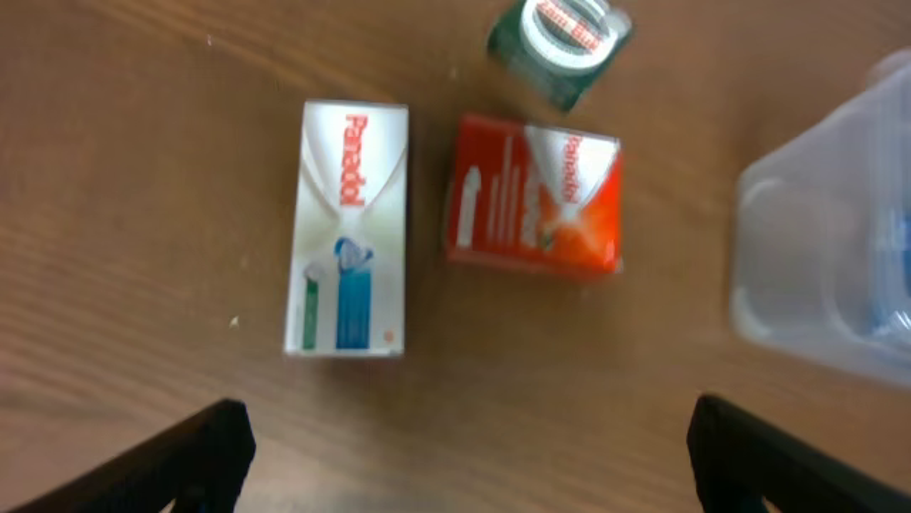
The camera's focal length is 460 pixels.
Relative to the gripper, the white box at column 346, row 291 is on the left.
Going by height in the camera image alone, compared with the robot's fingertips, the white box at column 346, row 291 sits higher.
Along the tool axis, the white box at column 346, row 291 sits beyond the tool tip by 107 millimetres.
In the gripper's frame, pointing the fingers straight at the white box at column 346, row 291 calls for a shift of 49 millimetres to the left and 31 millimetres down.
